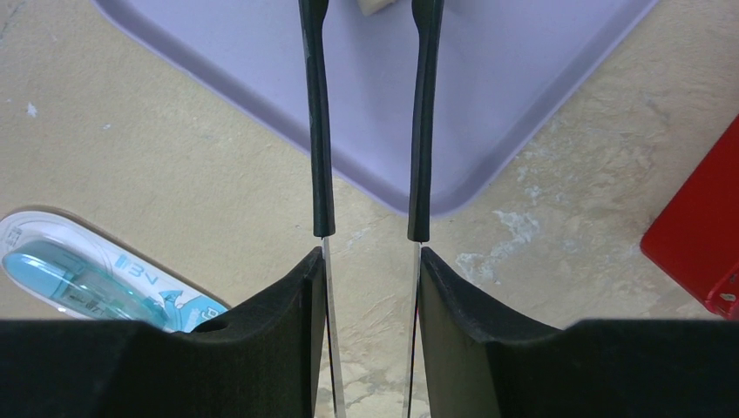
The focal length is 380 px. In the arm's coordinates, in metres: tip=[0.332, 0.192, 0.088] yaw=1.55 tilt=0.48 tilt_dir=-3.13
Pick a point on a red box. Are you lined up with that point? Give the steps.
Red box: at (691, 239)
Spot straight below the gripper: (375, 193)
Gap right in the image ≈ 0.173 m
Gap up in the image ≈ -0.020 m
Image right, in the arm's axes = (cos(yaw), sin(yaw)) = (cos(1.55), sin(1.55)) = (0.021, 1.000)
Image up, in the arm's axes = (-sin(yaw), cos(yaw)) = (-1.000, 0.021)
Move = gap right · image right + gap up · image up = 0.173 · (0.021, 1.000) + (-0.020) · (-1.000, 0.021) = (0.024, 0.173) m
New position = tip + move = (0.332, 0.192) + (0.024, 0.173) = (0.356, 0.365) m
Length of the move = √(0.024² + 0.173²) = 0.175 m
Lined up (within 0.02 m)? 0.175 ≥ 0.02, so no
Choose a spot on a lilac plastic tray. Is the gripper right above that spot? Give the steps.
Lilac plastic tray: at (525, 48)
Spot straight below the gripper: (375, 193)
Gap right in the image ≈ 0.073 m
Gap up in the image ≈ 0.075 m
Image right, in the arm's axes = (cos(yaw), sin(yaw)) = (cos(1.55), sin(1.55)) = (0.021, 1.000)
Image up, in the arm's axes = (-sin(yaw), cos(yaw)) = (-1.000, 0.021)
Move = gap right · image right + gap up · image up = 0.073 · (0.021, 1.000) + 0.075 · (-1.000, 0.021) = (-0.073, 0.075) m
New position = tip + move = (0.332, 0.192) + (-0.073, 0.075) = (0.259, 0.267) m
Length of the move = √((-0.073)² + 0.075²) = 0.105 m
Lined up (within 0.02 m)? 0.105 ≥ 0.02, so no
